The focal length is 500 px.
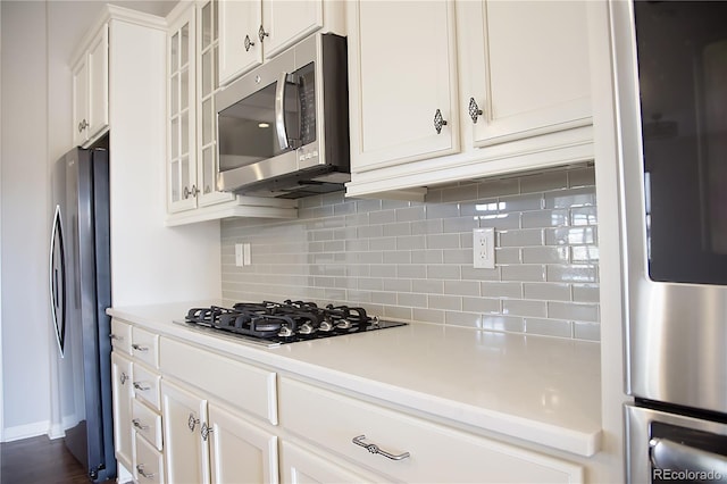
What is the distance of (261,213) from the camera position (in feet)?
7.62

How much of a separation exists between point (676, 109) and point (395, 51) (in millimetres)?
932

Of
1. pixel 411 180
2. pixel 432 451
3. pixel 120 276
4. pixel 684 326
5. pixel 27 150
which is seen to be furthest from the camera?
pixel 27 150

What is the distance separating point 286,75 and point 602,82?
1243 mm

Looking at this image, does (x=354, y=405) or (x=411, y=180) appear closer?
(x=354, y=405)

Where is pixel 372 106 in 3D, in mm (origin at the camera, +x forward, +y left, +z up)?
(1475, -25, 400)

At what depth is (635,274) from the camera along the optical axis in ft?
2.05

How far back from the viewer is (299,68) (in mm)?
1684

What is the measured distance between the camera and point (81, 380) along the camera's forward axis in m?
2.75

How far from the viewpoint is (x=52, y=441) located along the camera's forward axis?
132 inches

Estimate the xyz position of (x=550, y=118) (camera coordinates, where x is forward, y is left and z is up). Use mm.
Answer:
(1050, -392, 258)

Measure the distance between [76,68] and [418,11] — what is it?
302 cm

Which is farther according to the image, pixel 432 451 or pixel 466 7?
pixel 466 7

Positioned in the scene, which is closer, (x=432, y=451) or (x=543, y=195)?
(x=432, y=451)

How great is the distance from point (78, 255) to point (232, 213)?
1.01 metres

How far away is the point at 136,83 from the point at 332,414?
96.1 inches

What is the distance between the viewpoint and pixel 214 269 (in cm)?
308

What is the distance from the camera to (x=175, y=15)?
275 cm

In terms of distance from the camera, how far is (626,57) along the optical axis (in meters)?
0.63

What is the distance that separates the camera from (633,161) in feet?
2.04

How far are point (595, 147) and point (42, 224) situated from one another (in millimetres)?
3820

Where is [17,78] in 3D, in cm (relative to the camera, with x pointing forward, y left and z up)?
(345, 238, 112)

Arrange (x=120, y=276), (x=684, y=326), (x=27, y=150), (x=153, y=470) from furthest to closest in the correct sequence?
1. (x=27, y=150)
2. (x=120, y=276)
3. (x=153, y=470)
4. (x=684, y=326)
